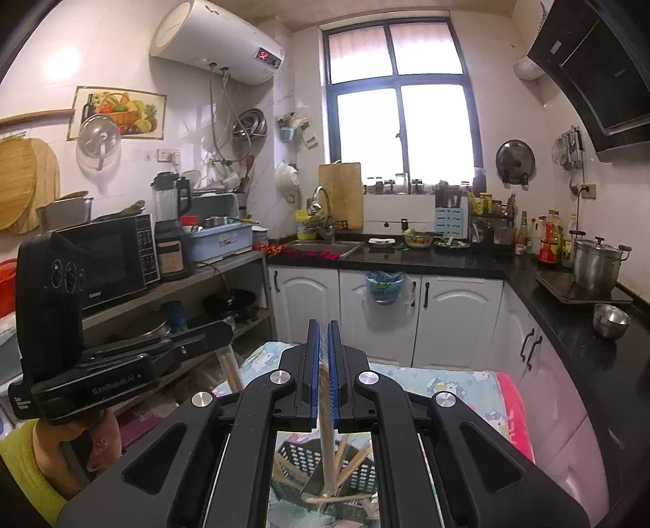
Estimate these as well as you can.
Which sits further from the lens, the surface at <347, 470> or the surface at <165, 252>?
The surface at <165, 252>

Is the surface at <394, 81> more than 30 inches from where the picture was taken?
Yes

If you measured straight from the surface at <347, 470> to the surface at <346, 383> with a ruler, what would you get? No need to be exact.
12 inches

